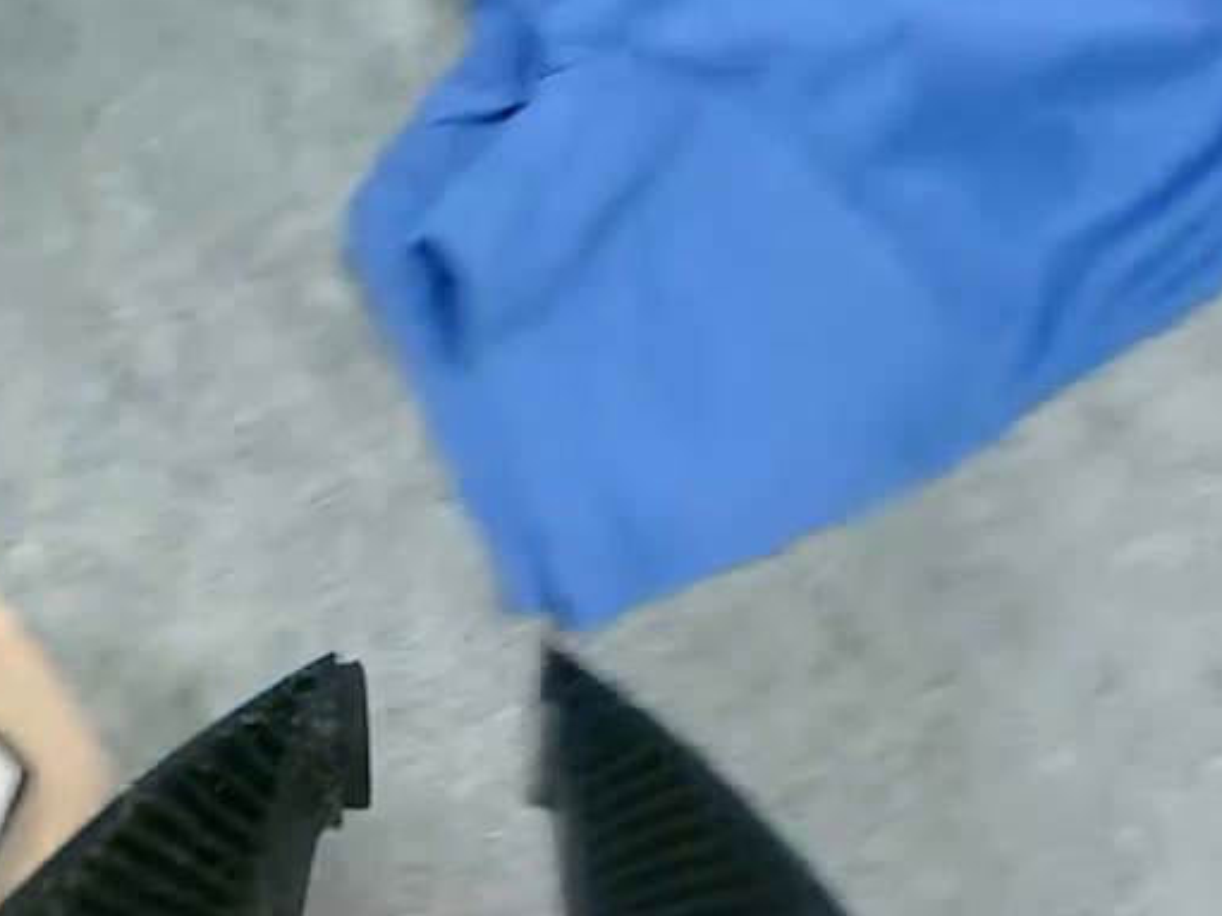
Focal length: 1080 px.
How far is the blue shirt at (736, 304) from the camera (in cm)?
24.1
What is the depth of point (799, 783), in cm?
28.0
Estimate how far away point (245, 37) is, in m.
0.205
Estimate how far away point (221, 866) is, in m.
0.098
